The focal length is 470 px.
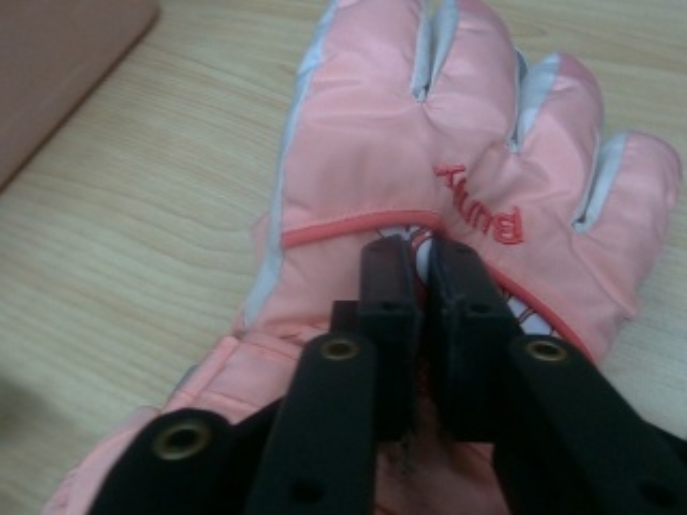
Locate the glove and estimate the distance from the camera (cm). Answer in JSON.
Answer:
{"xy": [473, 119], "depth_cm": 11.8}

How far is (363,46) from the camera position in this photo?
125mm

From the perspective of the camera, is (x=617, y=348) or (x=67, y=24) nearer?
(x=617, y=348)

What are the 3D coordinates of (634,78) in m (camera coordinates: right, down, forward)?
(0.134, -0.083, 0.206)

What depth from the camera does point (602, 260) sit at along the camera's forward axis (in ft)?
0.36

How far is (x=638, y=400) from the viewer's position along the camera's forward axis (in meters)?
0.15

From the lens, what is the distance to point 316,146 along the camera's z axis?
0.11 metres

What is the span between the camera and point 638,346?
154 millimetres

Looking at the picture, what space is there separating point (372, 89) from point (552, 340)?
3.03 inches

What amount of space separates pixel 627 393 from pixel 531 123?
94mm

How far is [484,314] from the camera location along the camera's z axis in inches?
2.93

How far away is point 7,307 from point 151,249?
66 mm

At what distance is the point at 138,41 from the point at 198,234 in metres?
0.15

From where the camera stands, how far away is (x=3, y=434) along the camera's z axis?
0.18 meters

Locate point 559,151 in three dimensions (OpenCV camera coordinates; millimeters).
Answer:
(58, -29, 122)

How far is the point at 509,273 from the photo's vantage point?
10.7cm

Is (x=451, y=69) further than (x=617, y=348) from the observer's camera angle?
No
